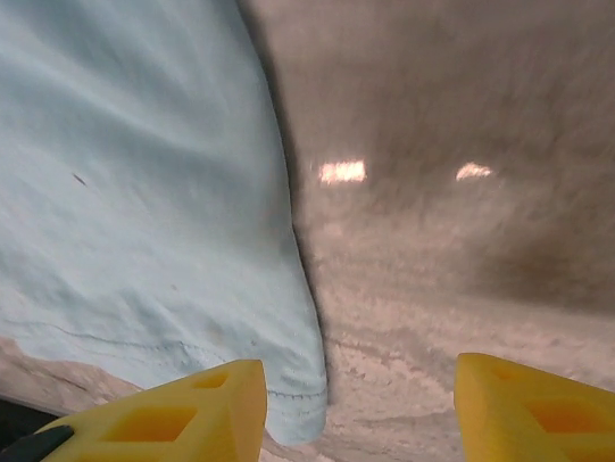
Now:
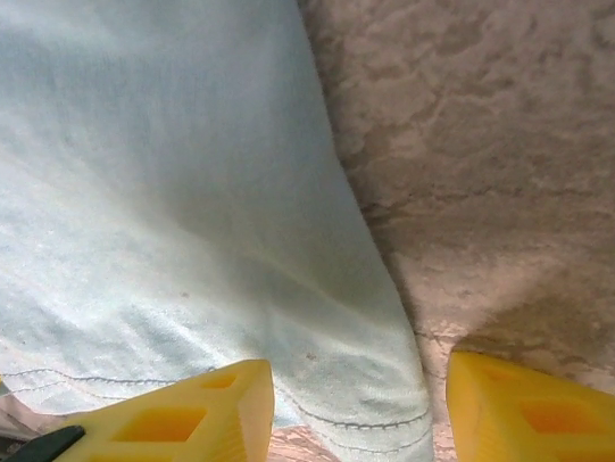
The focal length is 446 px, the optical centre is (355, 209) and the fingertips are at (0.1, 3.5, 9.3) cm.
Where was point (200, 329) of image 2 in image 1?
[178, 312]
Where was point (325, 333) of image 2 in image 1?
[265, 329]
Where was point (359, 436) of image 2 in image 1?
[276, 400]
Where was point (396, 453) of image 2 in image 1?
[298, 416]
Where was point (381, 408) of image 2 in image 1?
[293, 383]
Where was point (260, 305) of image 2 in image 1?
[226, 303]
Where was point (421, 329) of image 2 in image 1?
[329, 336]
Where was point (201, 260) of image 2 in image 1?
[194, 268]
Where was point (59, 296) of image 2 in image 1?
[78, 272]
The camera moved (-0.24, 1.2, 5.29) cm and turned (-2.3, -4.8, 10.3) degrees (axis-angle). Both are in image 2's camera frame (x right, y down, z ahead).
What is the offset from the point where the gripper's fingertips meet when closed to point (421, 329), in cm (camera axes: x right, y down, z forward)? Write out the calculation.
Match in image 1: (329, 336)
Lens distortion: small
Corrected for the turn = (329, 336) rotated by (2.3, 4.8, -10.3) degrees = (388, 316)
Shift in x = 388 - 421 = -33 px
Pixels from centre = 388 - 355 = 33 px
Depth = (focal length * move right - pixels from centre * move ahead) / shift = (446 * (-0.24) - 33 * 5.29) / (-33) = (-107.04 - 174.57) / (-33) = -281.61 / (-33) = 8.5 cm
Right of the camera = (x - centre x) * depth / focal length = (421 - 355) * 8.5 / 446 = 1.3 cm
Down from the camera = (y - centre y) * depth / focal length = (329 - 209) * 8.5 / 446 = 2.3 cm
From the fingertips = (right, down, depth) - fingertips = (1.3, 2.3, 8.5) - (0.1, 3.5, 9.3) = (1.2, -1.2, -0.8) cm
Is that point where the fingertips would close? maybe
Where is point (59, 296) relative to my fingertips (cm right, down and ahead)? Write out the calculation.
Match in image 1: (78, 272)
Lens distortion: small
Corrected for the turn = (78, 272) rotated by (2.3, 4.8, -10.3) degrees = (142, 294)
Shift in x = 142 - 59 = 83 px
Pixels from centre = 142 - 355 = -213 px
Depth = (focal length * move right - pixels from centre * move ahead) / shift = (446 * (-0.24) - (-213) * 5.29) / 83 = (-107.04 - (-1126.77)) / 83 = 1019.73 / 83 = 12.3 cm
Right of the camera = (x - centre x) * depth / focal length = (59 - 355) * 12.3 / 446 = -8.2 cm
Down from the camera = (y - centre y) * depth / focal length = (296 - 209) * 12.3 / 446 = 2.4 cm
From the fingertips = (right, down, depth) - fingertips = (-8.2, 2.4, 12.3) - (0.1, 3.5, 9.3) = (-8.3, -1.1, 3.0) cm
Is that point where the fingertips would close? no
